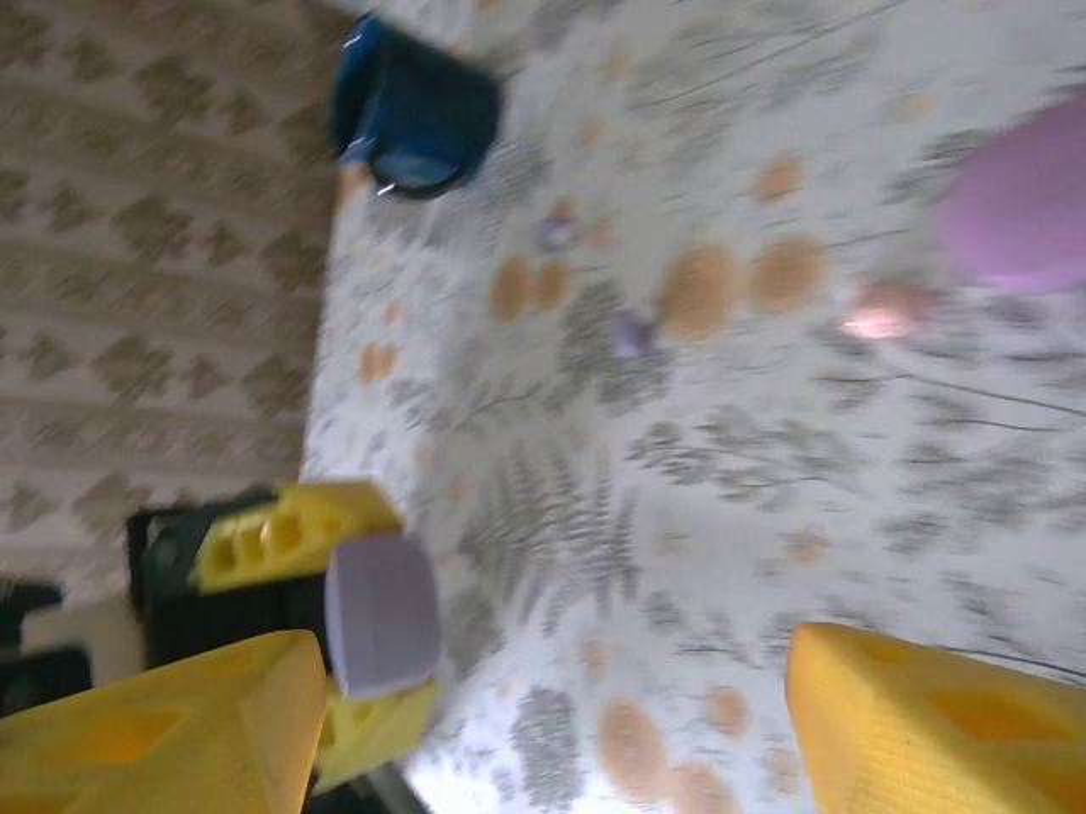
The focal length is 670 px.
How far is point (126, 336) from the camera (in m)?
0.652
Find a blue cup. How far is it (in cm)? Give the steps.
Location: (416, 111)
Opposite edges: (374, 178), (440, 52)
Size in the image = sqrt((440 - 374)^2 + (178 - 52)^2) = 142 px
Real size ≈ 8.7 cm
Distance from the camera = focal length * real size / size in the image = 670 * 8.7 / 142 = 41.0 cm
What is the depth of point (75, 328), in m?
0.628
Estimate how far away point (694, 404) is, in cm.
27.0
